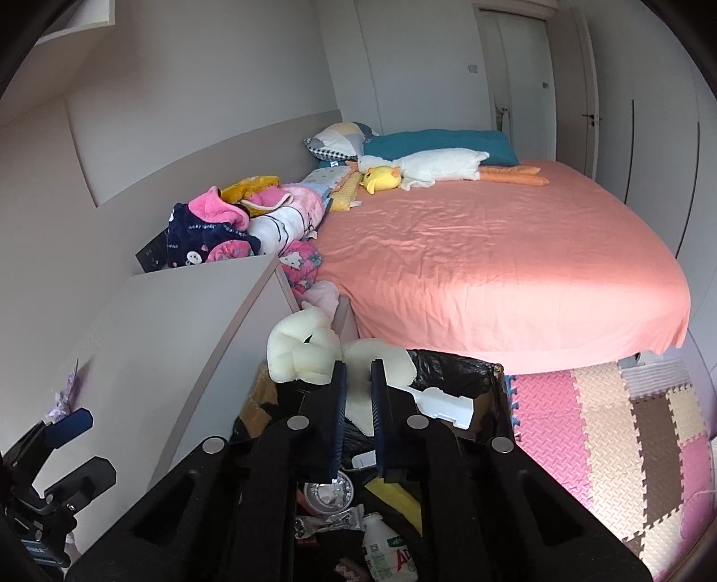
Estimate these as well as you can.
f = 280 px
Q1. Where along the depth axis is point (197,240), counting from the camera? Reply in plain English.
A1. Estimated at 60.1 cm.

Q2. Where along the depth axis is the salmon sheet at pixel (492,251), counting from the camera? Reply in plain English.
A2. Estimated at 80.3 cm.

Q3. Where along the depth axis is the white plush goose at pixel (439,165), counting from the camera? Reply in plain English.
A3. Estimated at 130.0 cm.

Q4. Where along the depth axis is point (271,133), counting from the camera? Reply in plain English.
A4. Estimated at 119.5 cm.

Q5. Where along the depth axis is point (392,66), counting from the camera? Reply in plain English.
A5. Estimated at 191.5 cm.

